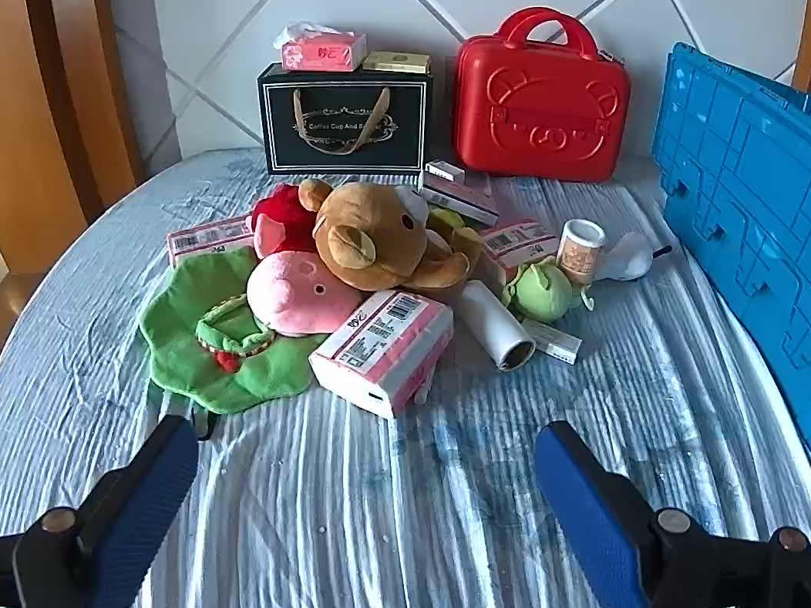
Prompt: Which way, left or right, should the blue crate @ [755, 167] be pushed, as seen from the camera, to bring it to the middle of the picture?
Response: left

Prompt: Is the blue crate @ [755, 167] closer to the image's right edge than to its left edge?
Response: yes

